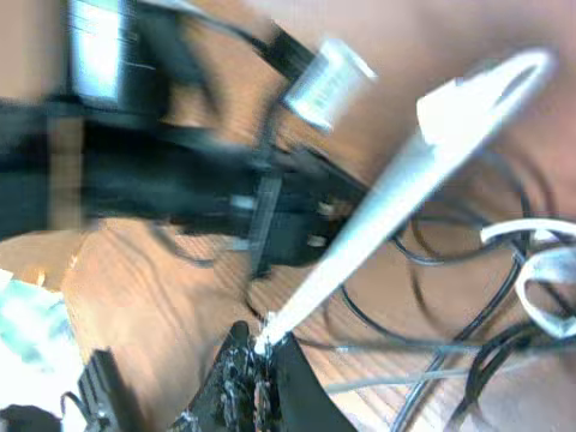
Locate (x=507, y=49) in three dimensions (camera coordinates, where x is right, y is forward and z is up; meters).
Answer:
(0.176, 0.331, 0.135)

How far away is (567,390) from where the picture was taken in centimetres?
22.4

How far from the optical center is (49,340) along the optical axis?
0.851m

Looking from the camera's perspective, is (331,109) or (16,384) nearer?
(331,109)

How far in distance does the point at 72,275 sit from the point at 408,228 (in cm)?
74.5

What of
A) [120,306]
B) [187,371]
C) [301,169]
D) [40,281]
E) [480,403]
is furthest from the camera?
[40,281]

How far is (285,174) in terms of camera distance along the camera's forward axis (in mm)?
209

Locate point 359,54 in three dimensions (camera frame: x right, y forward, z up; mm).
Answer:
(80, 453, 184)

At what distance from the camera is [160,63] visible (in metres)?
0.184

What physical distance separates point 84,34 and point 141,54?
0.084ft

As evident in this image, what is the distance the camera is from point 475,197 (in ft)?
0.982

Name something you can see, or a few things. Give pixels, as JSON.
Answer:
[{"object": "white cable", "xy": [385, 197]}]

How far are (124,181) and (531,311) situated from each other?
250 mm

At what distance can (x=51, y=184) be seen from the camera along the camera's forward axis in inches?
7.10

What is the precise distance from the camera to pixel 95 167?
0.193 m

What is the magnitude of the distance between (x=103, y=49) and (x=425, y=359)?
271mm

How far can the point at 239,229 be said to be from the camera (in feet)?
0.733

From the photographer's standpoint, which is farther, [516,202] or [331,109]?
[516,202]
